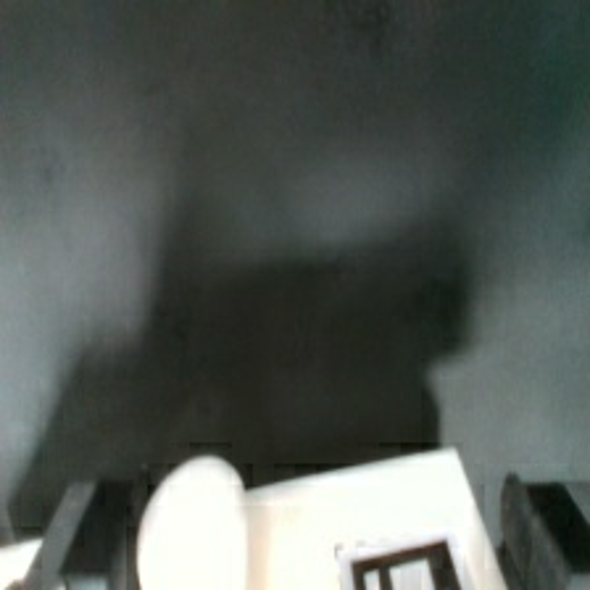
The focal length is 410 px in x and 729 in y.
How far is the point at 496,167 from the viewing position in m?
0.090

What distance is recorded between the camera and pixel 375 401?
0.335ft

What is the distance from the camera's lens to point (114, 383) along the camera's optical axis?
97mm

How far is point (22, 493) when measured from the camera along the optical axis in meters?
0.103

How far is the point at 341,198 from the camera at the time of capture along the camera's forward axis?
9.0 cm

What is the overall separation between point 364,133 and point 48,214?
0.218 feet

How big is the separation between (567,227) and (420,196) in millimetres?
35

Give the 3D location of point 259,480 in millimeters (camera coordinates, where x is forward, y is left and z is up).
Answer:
(106, 10, -27)

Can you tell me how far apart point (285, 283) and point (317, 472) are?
0.030 metres

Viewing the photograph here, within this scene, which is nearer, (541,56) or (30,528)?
(541,56)

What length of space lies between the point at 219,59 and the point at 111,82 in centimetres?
2.1

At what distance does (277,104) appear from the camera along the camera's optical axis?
84mm

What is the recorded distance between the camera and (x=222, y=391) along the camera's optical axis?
9.9 centimetres

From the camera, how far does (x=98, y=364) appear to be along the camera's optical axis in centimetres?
9.5

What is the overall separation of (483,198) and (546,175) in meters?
0.014

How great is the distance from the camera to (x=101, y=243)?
0.291ft

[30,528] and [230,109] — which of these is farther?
[30,528]

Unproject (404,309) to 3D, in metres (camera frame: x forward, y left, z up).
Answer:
(0.097, -0.024, -0.003)

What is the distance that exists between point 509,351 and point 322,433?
0.153ft

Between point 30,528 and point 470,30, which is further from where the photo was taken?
point 30,528

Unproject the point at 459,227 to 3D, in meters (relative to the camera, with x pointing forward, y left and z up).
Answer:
(0.093, -0.036, 0.008)
